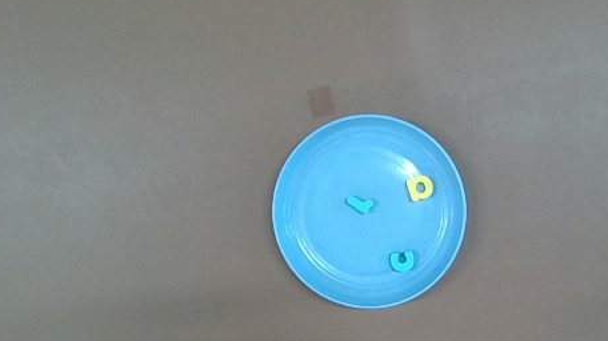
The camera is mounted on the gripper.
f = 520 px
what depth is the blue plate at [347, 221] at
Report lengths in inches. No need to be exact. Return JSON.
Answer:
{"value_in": 21}
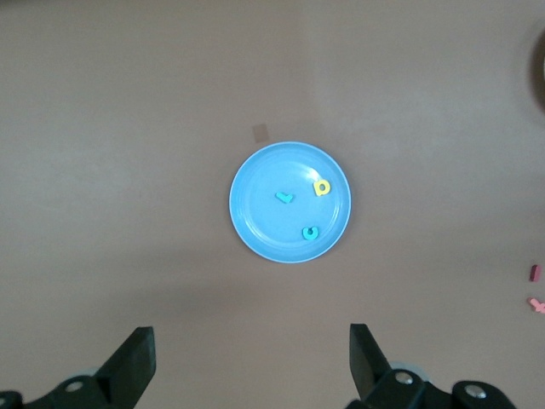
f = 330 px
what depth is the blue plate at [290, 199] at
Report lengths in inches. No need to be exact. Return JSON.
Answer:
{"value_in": 22}
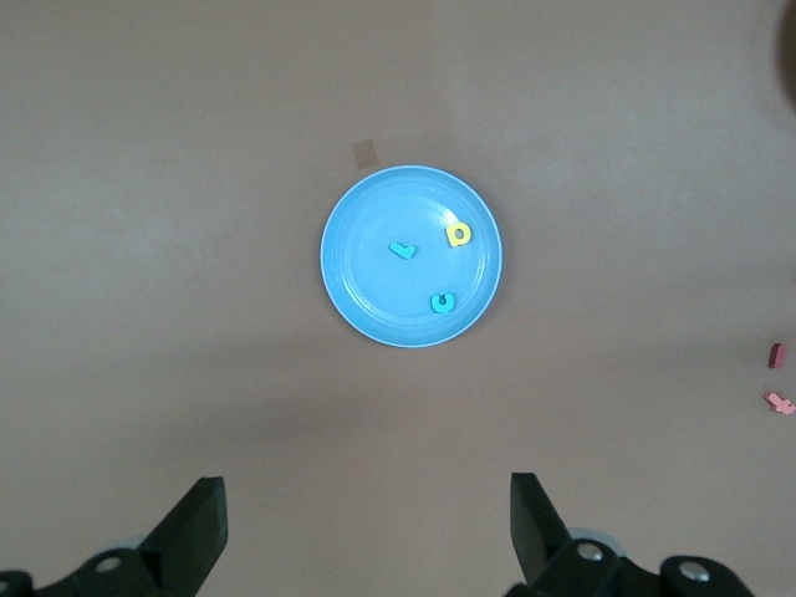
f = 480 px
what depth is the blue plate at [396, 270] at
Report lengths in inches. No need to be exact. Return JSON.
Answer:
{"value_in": 21}
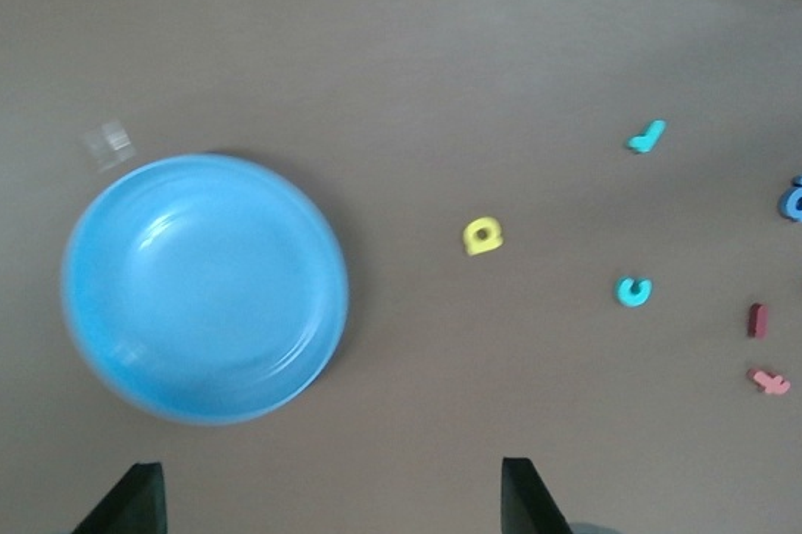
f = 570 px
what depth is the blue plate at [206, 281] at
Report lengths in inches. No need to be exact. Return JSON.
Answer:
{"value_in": 17}
